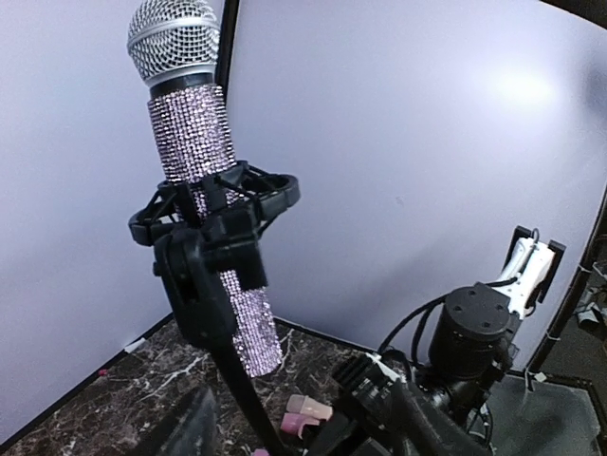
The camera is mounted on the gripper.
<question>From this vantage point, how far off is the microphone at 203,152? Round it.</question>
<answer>Approximately 6 inches.</answer>
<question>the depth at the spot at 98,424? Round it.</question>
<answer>Somewhere near 19 inches.</answer>
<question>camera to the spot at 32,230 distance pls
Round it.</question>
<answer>It's about 17 inches away.</answer>
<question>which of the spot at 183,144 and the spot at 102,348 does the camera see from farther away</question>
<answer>I'd go with the spot at 102,348.</answer>
